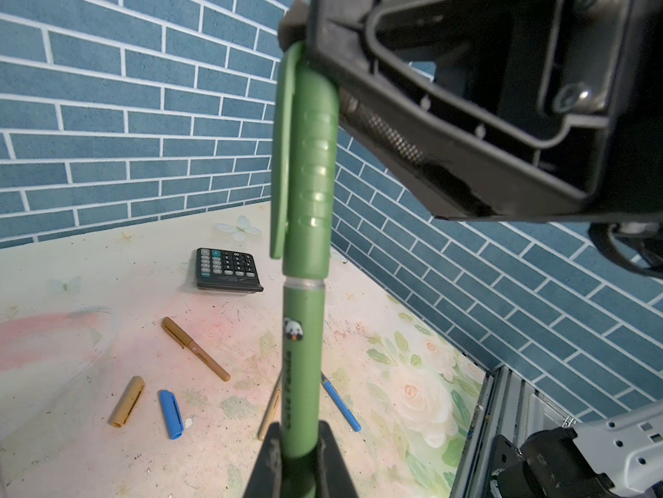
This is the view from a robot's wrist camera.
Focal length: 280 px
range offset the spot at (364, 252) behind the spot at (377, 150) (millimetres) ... 747
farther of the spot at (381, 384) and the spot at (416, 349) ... spot at (416, 349)
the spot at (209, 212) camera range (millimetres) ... 680
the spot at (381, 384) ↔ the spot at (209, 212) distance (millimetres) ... 539
